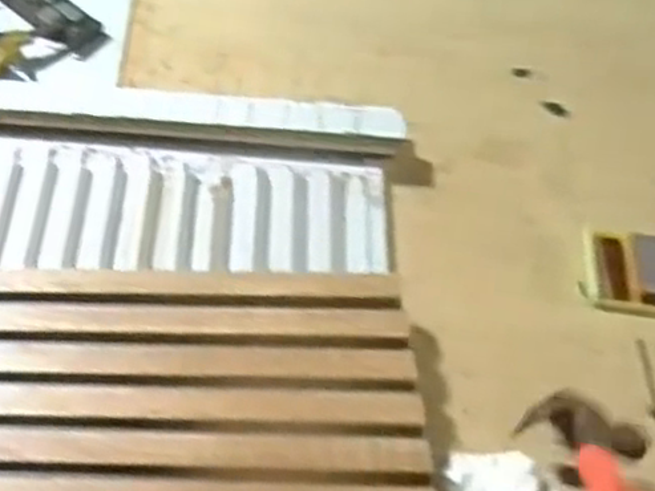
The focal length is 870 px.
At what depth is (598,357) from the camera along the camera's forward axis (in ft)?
2.40

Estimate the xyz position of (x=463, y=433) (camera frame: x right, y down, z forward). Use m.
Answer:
(0.088, 0.131, 0.692)

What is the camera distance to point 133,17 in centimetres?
84.4

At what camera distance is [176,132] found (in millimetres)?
751

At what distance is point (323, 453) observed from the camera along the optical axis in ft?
1.99

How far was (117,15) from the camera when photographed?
2.761 ft

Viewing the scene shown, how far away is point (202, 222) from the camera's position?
28.39 inches

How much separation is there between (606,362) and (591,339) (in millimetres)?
19

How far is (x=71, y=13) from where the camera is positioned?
2.652 ft

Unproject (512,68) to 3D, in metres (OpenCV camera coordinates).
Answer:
(0.170, -0.175, 0.889)

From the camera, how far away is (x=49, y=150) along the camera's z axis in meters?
0.73

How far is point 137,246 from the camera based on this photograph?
27.58 inches

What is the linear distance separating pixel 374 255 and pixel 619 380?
0.19 metres

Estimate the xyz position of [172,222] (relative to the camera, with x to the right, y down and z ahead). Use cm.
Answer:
(-13.0, -1.9, 71.7)
